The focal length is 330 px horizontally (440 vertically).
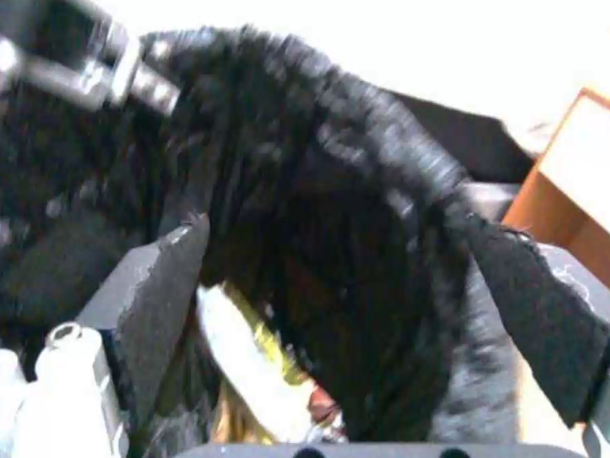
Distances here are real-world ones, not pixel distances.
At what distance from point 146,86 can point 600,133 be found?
86.7 centimetres

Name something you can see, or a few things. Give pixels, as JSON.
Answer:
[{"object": "gold snack wrapper", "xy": [274, 351]}]

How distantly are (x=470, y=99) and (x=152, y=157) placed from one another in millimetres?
664

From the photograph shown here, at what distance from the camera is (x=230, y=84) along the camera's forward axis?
0.241 metres

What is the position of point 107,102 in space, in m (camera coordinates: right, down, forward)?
(-0.109, -0.053, 0.185)

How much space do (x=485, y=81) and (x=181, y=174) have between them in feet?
2.123

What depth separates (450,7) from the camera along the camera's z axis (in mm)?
589

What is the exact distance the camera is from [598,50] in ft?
2.657

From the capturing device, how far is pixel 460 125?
0.744 metres

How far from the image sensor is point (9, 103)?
162 millimetres

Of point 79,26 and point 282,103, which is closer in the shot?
point 79,26

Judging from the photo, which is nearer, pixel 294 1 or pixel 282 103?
pixel 282 103

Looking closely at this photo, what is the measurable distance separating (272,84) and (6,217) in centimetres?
16.5

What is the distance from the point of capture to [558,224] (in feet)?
2.981

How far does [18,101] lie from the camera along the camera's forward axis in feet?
0.538

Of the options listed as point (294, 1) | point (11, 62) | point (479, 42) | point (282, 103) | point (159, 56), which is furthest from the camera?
point (479, 42)

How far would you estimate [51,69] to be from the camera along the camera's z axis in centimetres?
15.9

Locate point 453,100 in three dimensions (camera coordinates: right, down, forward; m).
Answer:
(0.312, -0.202, 0.686)
